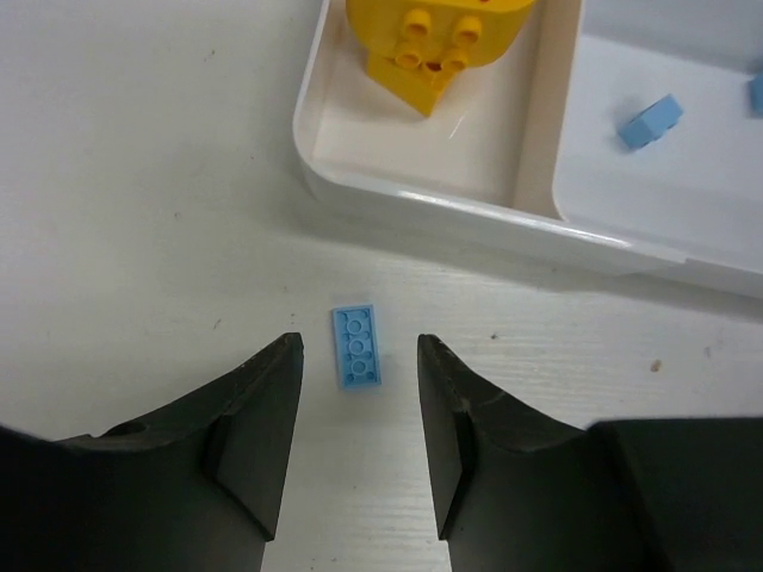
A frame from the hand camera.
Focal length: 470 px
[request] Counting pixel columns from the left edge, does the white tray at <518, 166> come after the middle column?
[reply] yes
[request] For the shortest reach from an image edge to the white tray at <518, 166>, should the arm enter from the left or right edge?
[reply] right
